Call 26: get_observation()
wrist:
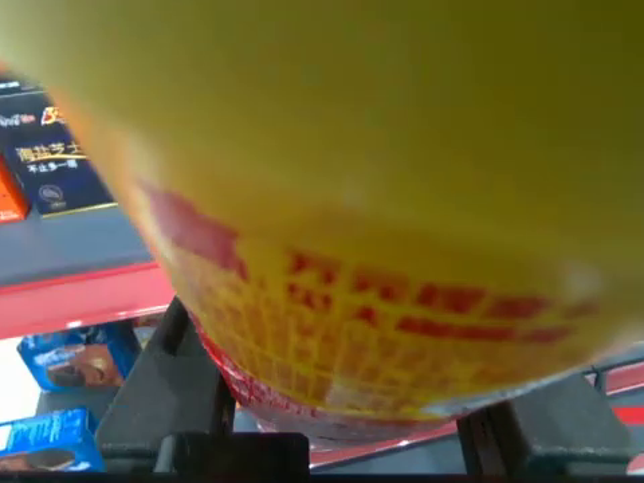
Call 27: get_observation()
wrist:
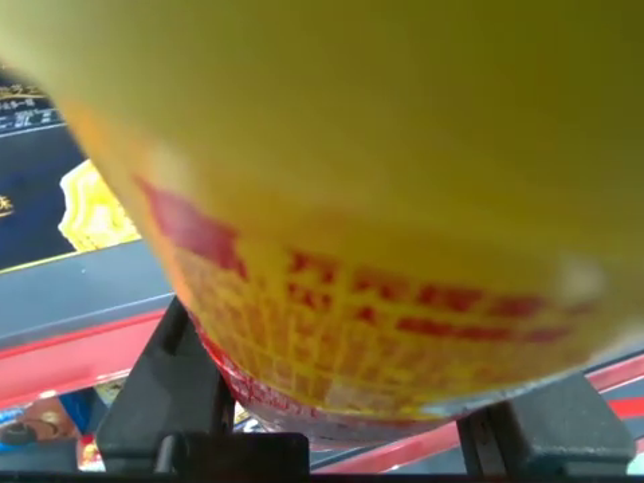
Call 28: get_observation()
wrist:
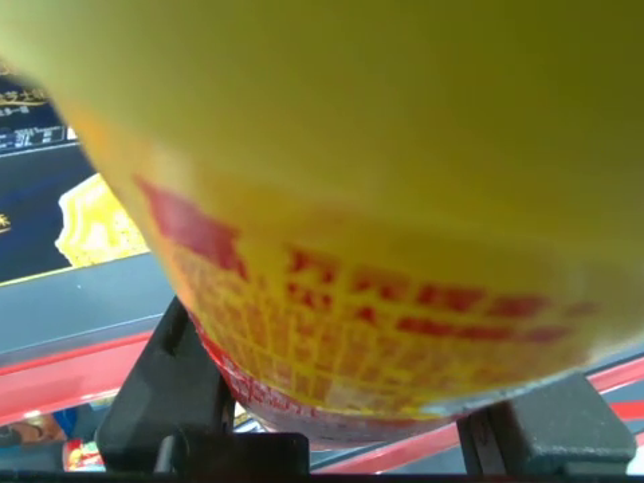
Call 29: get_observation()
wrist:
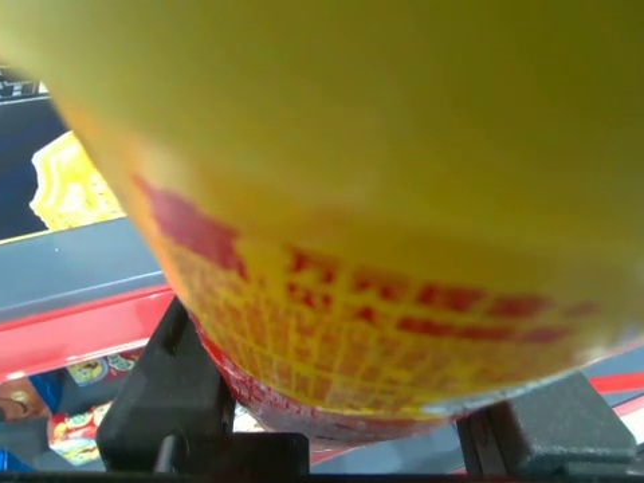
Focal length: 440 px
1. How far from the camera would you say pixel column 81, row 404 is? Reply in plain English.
Maybe 59.7cm.
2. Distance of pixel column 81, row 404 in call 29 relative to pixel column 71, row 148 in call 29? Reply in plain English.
Best guess: 46.2cm.
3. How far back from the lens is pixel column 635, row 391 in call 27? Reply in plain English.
That's 107.8cm.
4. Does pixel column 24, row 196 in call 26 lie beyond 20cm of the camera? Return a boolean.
True
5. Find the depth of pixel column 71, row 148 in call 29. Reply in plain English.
I'd estimate 28.0cm.
